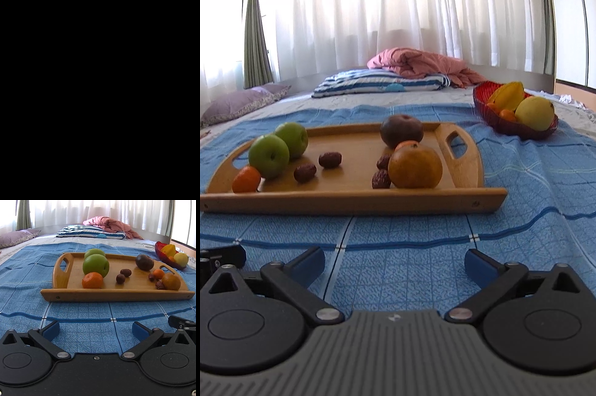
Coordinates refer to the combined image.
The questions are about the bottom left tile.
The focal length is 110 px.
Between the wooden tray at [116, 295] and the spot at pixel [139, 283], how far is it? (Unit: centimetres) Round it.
10 centimetres
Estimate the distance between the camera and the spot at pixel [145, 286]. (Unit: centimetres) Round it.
25 centimetres
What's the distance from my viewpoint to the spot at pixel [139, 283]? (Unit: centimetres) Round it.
26 centimetres
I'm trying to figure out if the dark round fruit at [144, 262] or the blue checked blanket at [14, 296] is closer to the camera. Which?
the blue checked blanket
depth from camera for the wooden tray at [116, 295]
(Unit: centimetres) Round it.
20 centimetres
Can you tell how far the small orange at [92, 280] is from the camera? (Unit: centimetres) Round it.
20 centimetres
